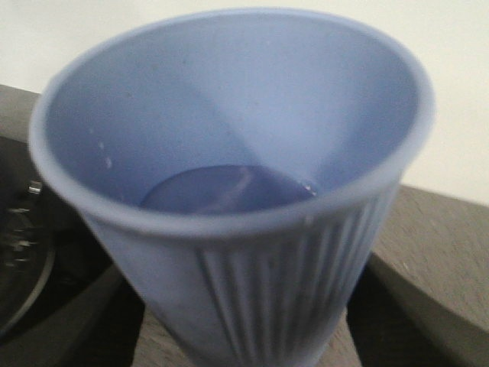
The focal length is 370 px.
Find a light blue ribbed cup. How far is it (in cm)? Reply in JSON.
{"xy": [230, 100], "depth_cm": 12.2}
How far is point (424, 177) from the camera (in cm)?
40.3
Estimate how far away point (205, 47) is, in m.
0.11
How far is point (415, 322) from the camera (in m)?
0.07
